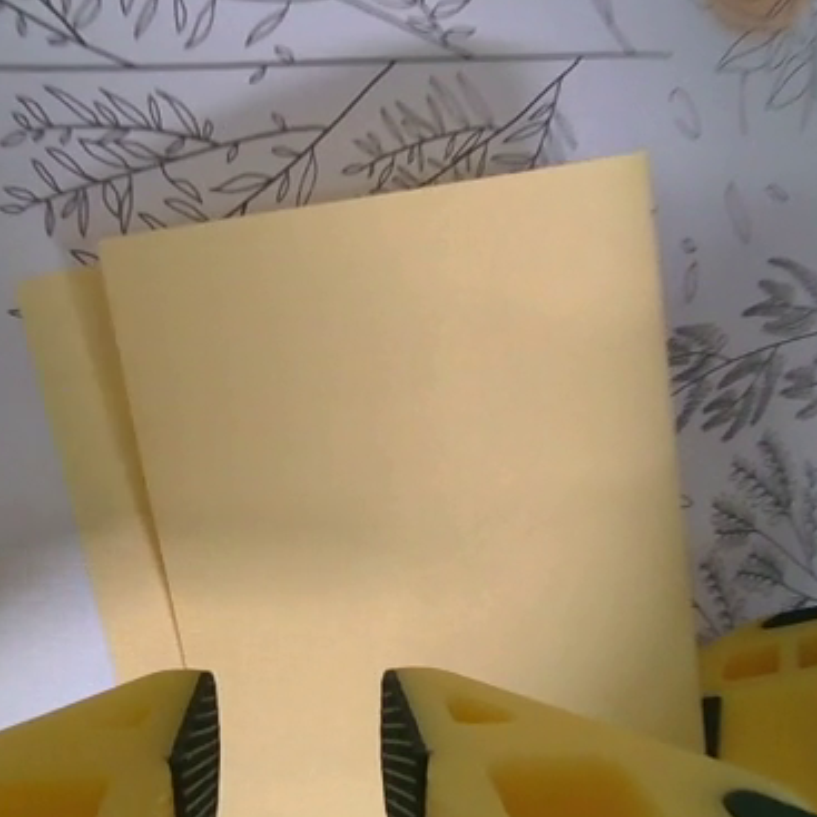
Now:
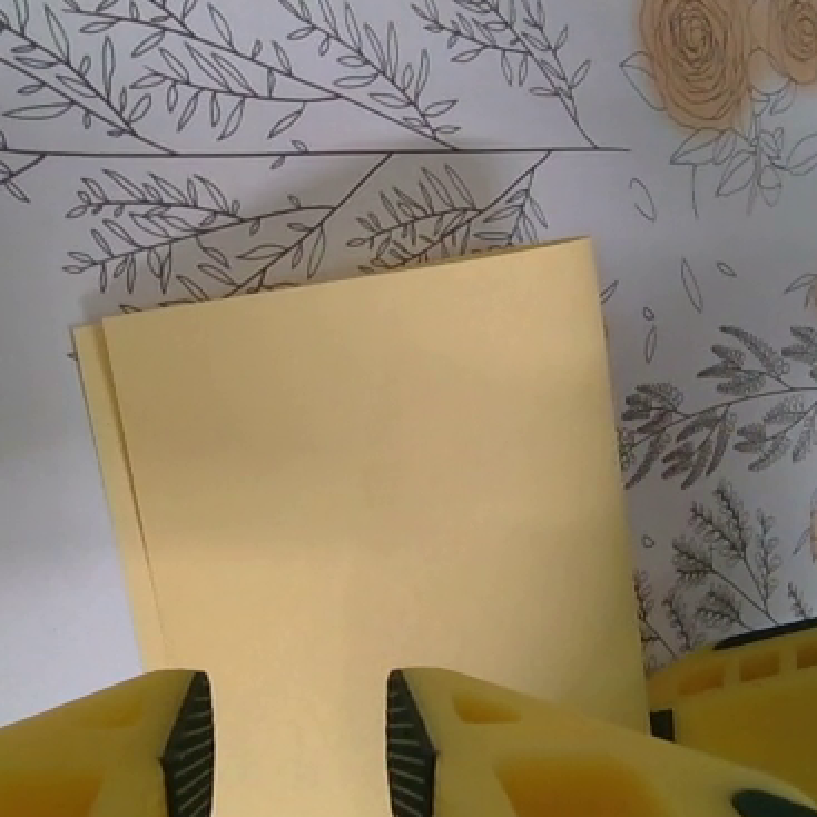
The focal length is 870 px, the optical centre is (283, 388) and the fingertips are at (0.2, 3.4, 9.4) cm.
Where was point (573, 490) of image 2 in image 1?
[621, 450]
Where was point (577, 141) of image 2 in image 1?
[611, 45]
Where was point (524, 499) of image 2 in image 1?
[566, 462]
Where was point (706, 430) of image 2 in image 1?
[751, 376]
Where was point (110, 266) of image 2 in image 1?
[57, 203]
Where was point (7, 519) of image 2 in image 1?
out of view
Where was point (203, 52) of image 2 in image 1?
out of view
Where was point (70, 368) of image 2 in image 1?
[12, 328]
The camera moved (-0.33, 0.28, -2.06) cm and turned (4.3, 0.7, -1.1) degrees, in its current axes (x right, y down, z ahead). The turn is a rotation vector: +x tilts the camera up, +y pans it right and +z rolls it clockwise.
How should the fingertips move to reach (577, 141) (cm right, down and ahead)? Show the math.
Same point in image 1: (611, 45)
Lens distortion: small
Without the rotation = (611, 45) rotated by (-4.3, -0.7, 1.1) degrees = (596, 126)
Shift in x = 596 - 577 = 19 px
Pixels from centre = 596 - 283 = 313 px
Depth = (focal length · move right - pixels from centre · move ahead) / shift = (870 · (-0.33) - 313 · (-2.06)) / 19 = (-287.1 - (-644.78)) / 19 = 357.68 / 19 = 18.8 cm
Right of the camera = (x - centre x) · depth / focal length = (577 - 283) · 18.8 / 870 = 6.4 cm
Down from the camera = (y - centre y) · depth / focal length = (141 - 388) · 18.8 / 870 = -5.3 cm
Offset = (right, down, depth) - fingertips = (6.4, -5.3, 18.8) - (0.2, 3.4, 9.4) = (6.2, -8.7, 9.4) cm
Is that point where the fingertips would close? no
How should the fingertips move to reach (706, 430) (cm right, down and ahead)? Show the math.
Same point in image 1: (751, 376)
Lens distortion: small
Without the rotation = (751, 376) rotated by (-4.3, -0.7, 1.1) degrees = (738, 450)
Shift in x = 738 - 706 = 32 px
Pixels from centre = 738 - 283 = 455 px
Depth = (focal length · move right - pixels from centre · move ahead) / shift = (870 · (-0.33) - 455 · (-2.06)) / 32 = (-287.1 - (-937.3)) / 32 = 650.2 / 32 = 20.3 cm
Right of the camera = (x - centre x) · depth / focal length = (706 - 283) · 20.3 / 870 = 9.9 cm
Down from the camera = (y - centre y) · depth / focal length = (430 - 388) · 20.3 / 870 = 1.0 cm
Offset = (right, down, depth) - fingertips = (9.9, 1.0, 20.3) - (0.2, 3.4, 9.4) = (9.7, -2.4, 10.9) cm
Is that point where the fingertips would close? no
